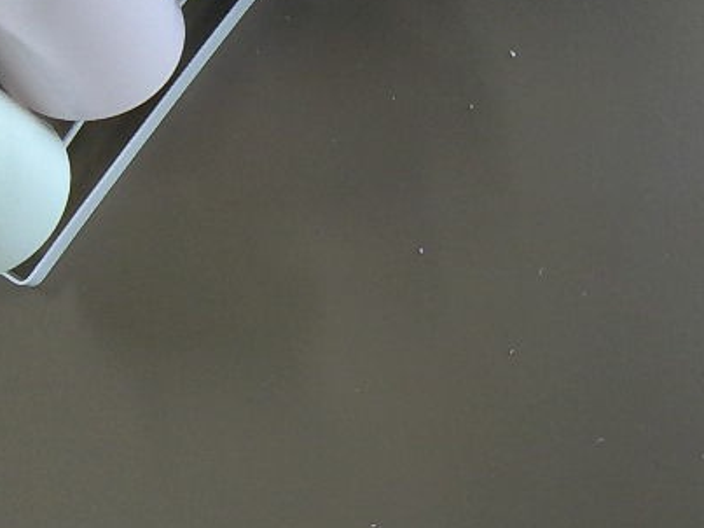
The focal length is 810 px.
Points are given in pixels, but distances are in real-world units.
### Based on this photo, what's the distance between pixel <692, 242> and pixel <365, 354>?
In the real scene, pixel <692, 242> and pixel <365, 354> are separated by 17.1 cm, point to point.

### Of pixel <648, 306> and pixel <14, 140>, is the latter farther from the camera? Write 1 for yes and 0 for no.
0

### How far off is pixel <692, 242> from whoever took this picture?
The depth of pixel <692, 242> is 39.8 cm.

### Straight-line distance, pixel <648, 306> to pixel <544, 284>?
Pixel <648, 306> and pixel <544, 284> are 5.3 cm apart.

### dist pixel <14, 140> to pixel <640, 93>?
Pixel <14, 140> and pixel <640, 93> sit about 29.1 cm from each other.

